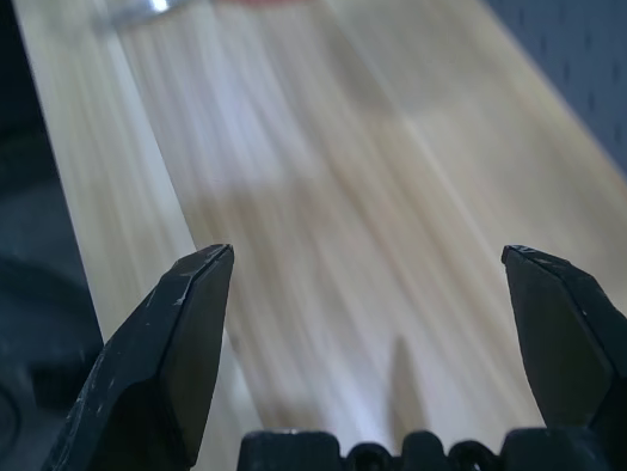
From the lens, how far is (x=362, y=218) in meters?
0.25

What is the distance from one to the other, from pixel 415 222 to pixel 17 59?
2.837ft

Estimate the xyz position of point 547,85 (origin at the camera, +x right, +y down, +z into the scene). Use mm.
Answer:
(147, -94, 289)

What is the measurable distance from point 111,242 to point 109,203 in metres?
0.02

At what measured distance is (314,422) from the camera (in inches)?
8.06

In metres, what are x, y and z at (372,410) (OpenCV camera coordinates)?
(0.026, 0.077, 0.208)

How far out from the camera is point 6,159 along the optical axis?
2.885 ft

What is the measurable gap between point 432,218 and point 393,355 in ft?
0.25

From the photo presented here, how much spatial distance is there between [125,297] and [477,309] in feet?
0.55

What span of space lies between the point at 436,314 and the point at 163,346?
16.8 centimetres

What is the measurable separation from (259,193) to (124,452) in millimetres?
185

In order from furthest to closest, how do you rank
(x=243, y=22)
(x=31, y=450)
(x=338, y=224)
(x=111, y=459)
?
(x=31, y=450) > (x=243, y=22) > (x=338, y=224) > (x=111, y=459)

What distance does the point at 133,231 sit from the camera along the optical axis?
23.8 centimetres

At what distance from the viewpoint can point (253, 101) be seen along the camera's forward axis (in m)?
0.28

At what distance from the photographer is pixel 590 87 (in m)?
0.26

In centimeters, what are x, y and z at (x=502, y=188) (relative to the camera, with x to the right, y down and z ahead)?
(10.4, -2.6, 25.7)

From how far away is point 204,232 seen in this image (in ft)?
0.79

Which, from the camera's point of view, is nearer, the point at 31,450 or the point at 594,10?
the point at 594,10

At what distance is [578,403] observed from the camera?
86 millimetres

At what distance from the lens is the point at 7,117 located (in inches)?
36.60

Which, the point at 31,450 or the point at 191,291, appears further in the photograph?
the point at 31,450

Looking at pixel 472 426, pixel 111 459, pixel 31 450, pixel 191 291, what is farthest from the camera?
pixel 31 450

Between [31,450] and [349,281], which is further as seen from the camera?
[31,450]
